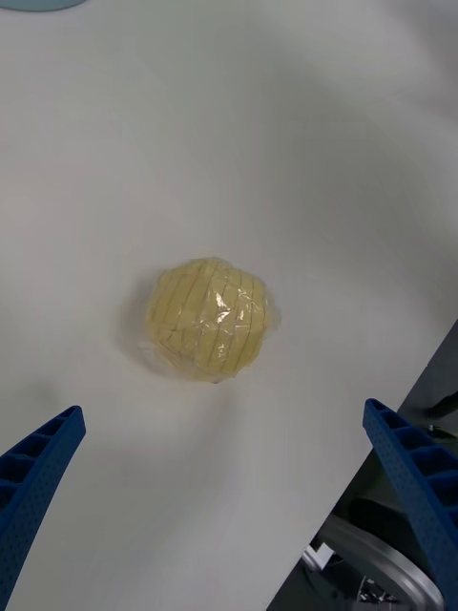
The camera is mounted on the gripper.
quick check: point x=276, y=85 or point x=125, y=202 closer to cam? Reply in plain English.
Answer:
Point x=125, y=202 is the nearer one.
quick check: point x=87, y=82 or point x=239, y=470 closer to cam? Reply in plain English.
Answer:
Point x=239, y=470 is the nearer one.
quick check: point x=393, y=404 or point x=360, y=148 closer to cam? Reply in plain English.
Answer:
Point x=393, y=404 is the nearer one.
For this image, determine the depth of point x=149, y=192. Reply in plain English.
Answer:
It's about 10.0 inches away.
How far is point x=125, y=202 away from point x=149, y=192? Reply in plain English.
Answer:
Around 0.7 inches, point to point.
In the actual world, point x=393, y=404 is how far from point x=87, y=82? Reply in plain English.
Answer:
It's about 12.5 inches.
How far is it from point x=239, y=470 over to point x=360, y=148? Reply in plain English.
Answer:
I get 11.2 inches.
